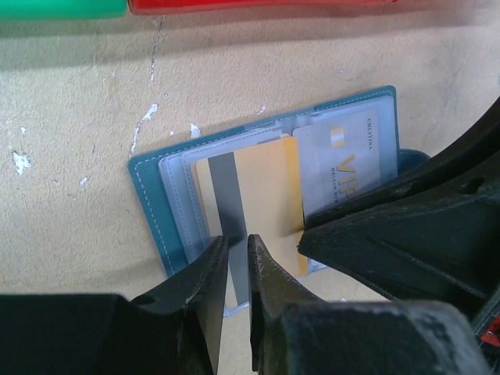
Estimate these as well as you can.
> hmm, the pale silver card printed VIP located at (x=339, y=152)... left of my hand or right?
right
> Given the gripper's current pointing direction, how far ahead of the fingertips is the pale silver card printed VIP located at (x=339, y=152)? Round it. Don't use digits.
two inches
